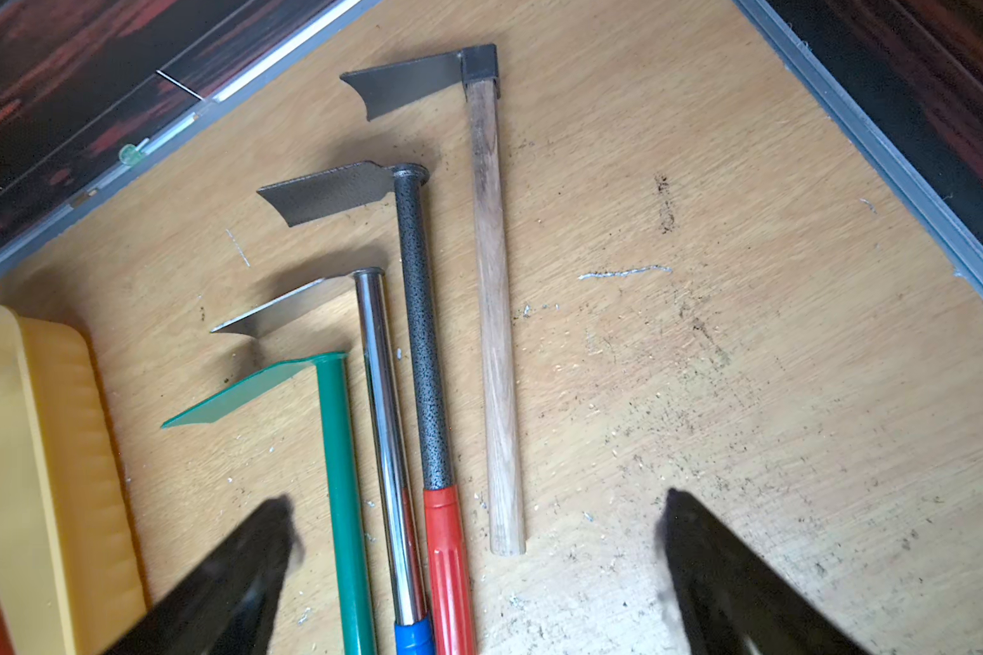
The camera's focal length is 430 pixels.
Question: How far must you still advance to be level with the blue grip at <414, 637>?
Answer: Roughly 9.4 centimeters

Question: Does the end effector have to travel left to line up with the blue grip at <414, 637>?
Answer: Yep

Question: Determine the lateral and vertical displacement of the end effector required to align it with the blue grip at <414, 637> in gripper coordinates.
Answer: 3.7 centimeters to the left; 24.8 centimeters down

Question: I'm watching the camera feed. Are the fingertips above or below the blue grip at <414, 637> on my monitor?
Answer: Above

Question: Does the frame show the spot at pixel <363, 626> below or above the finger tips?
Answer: Below

